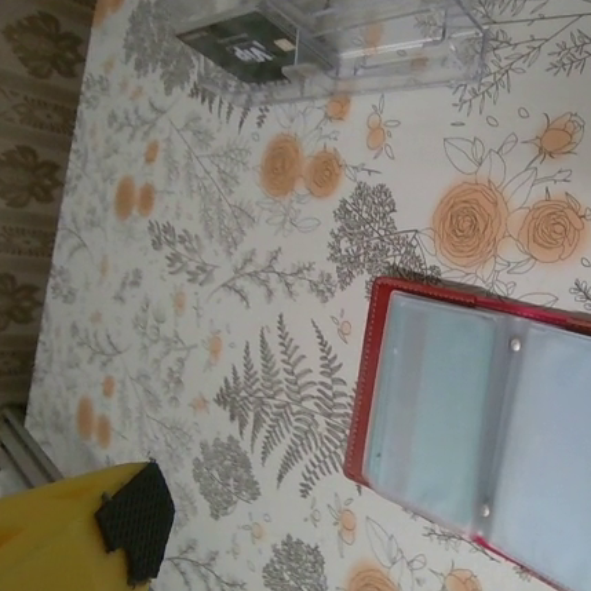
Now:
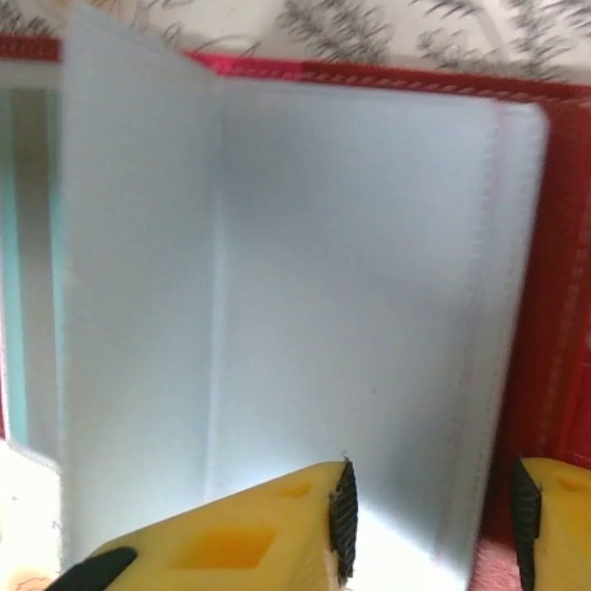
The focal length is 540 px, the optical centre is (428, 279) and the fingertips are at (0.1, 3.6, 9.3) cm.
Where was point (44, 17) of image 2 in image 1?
[438, 265]
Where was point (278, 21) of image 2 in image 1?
[570, 290]
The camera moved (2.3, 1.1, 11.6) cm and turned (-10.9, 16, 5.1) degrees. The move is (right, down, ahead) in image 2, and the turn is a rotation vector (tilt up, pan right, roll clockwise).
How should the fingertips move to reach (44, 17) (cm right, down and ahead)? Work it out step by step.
Same point in image 1: (438, 265)
Lens distortion: small
With the camera's turn undone = (438, 265) rotated by (10.9, -16, -5.1) degrees = (276, 164)
Shift in x = 276 - 44 = 232 px
Pixels from centre = 276 - 428 = -152 px
Depth = (focal length × move right - pixels from centre × move ahead) / shift = (540 × 2.3 - (-152) × 11.6) / 232 = (1242 - (-1763.2)) / 232 = 3005.2 / 232 = 13.0 cm
Right of the camera ≈ -9.4 cm
Down from the camera ≈ -6.4 cm
From the fingertips = (right, down, depth) - fingertips = (-9.4, -6.4, 13.0) - (0.1, 3.6, 9.3) = (-9.5, -10.0, 3.7) cm
Would closing now pinch that exact spot? no
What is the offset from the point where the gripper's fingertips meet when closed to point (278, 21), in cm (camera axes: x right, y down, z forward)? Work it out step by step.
Same point in image 1: (570, 290)
Lens distortion: small
With the camera's turn undone = (570, 290) rotated by (10.9, -16, -5.1) degrees = (413, 181)
Shift in y = 181 - 21 = 160 px
Pixels from centre = 181 - 279 = -98 px
Depth = (focal length × move down - pixels from centre × move ahead) / shift = (540 × 1.1 - (-98) × 11.6) / 160 = (594 - (-1136.8)) / 160 = 1730.8 / 160 = 10.8 cm
Right of the camera = (x - centre x) × depth / focal length = (278 - 428) × 10.8 / 540 = -3.0 cm
Down from the camera = (y - centre y) × depth / focal length = (21 - 279) × 10.8 / 540 = -5.2 cm
From the fingertips = (right, down, depth) - fingertips = (-3.0, -5.2, 10.8) - (0.1, 3.6, 9.3) = (-3.1, -8.8, 1.5) cm
Would closing now pinch that exact spot? no
